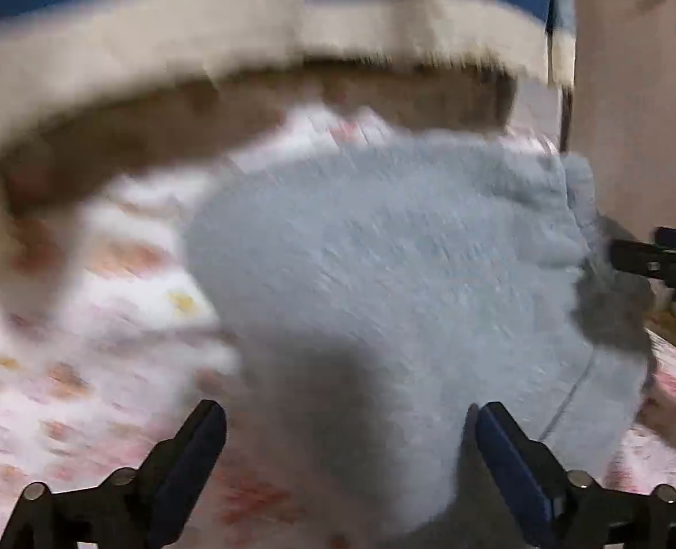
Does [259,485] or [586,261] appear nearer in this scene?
[259,485]

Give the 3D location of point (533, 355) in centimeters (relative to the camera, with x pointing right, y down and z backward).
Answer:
(10.2, 4.1, -16.0)

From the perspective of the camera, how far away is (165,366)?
0.225 metres

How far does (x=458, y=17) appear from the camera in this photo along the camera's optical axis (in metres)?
0.196

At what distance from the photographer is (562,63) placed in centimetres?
25.0

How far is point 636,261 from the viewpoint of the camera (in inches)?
5.83

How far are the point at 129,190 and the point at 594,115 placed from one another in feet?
1.672

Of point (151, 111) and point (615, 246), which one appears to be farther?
point (151, 111)

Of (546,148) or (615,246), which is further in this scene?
(546,148)

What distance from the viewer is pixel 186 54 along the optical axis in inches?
4.55

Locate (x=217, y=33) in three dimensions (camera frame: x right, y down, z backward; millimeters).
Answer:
(-52, -104, -118)

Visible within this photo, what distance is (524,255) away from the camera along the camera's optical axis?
192 millimetres

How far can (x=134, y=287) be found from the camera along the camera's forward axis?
183mm

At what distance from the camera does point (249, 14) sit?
0.400ft

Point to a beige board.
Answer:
(640, 115)

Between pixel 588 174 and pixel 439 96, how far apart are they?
222 millimetres

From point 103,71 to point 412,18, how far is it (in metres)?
0.225

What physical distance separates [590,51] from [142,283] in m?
0.548
